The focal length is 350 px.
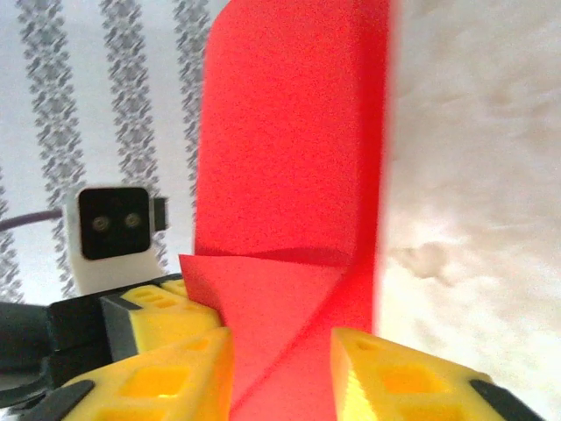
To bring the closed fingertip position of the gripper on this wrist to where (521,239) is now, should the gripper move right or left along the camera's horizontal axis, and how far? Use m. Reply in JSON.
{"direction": "right", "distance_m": 0.118}

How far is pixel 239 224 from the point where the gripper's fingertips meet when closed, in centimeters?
6.1

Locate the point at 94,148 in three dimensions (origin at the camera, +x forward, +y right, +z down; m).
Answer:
(0.670, -0.365, -0.128)

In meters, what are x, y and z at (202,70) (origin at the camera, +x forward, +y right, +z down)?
(0.716, -0.164, -0.299)

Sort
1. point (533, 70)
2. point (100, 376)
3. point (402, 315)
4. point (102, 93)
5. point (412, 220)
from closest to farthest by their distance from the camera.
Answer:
point (100, 376) < point (533, 70) < point (412, 220) < point (402, 315) < point (102, 93)

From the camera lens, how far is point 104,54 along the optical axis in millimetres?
659

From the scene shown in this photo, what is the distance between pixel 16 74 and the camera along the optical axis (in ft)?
2.032

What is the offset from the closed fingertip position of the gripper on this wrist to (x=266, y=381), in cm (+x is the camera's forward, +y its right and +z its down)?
(4.6, -0.7, 3.2)

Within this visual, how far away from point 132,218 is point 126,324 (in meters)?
0.076

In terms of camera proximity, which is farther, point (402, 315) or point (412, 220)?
point (402, 315)

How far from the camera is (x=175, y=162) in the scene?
28.30 inches

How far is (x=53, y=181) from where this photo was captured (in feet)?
2.146

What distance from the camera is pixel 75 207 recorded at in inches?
7.33

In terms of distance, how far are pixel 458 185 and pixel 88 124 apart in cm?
68.2

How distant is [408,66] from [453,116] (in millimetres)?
54

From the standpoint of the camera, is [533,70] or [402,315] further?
[402,315]

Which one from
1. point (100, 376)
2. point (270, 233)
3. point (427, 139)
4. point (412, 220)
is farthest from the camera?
point (412, 220)

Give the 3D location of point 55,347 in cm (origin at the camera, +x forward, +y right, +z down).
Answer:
(17.1, -11.3, 6.7)

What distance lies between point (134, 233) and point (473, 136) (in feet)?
0.669

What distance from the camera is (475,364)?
20.3 centimetres

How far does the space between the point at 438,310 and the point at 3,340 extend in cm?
27.6

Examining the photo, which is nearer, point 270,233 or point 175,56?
point 270,233

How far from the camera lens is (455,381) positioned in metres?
0.063

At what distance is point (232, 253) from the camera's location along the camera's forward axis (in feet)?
0.477

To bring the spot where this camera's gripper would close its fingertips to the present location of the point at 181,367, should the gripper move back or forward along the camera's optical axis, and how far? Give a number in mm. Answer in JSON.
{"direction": "back", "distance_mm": 24}

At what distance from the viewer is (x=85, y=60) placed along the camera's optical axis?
65.1 centimetres

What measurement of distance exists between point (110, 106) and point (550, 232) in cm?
72.4
